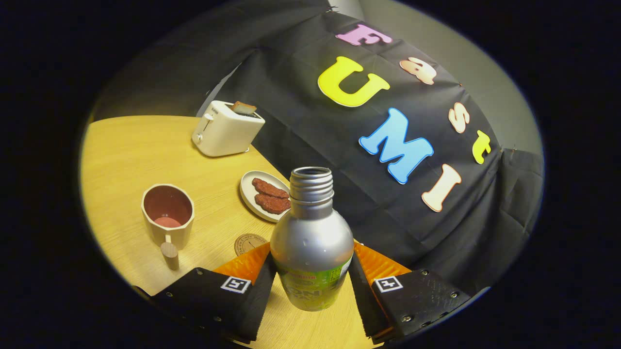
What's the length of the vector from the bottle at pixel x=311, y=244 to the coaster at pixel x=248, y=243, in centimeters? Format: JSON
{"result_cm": 25.3}
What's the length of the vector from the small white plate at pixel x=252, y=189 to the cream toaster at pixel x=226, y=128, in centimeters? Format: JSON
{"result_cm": 22.3}
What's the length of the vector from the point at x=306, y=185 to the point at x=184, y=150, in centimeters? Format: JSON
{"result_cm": 51.5}
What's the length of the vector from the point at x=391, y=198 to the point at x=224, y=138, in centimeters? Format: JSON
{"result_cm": 74.8}
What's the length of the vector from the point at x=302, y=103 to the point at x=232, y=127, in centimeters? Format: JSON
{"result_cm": 39.1}
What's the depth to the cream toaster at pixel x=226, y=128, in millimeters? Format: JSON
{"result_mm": 396}
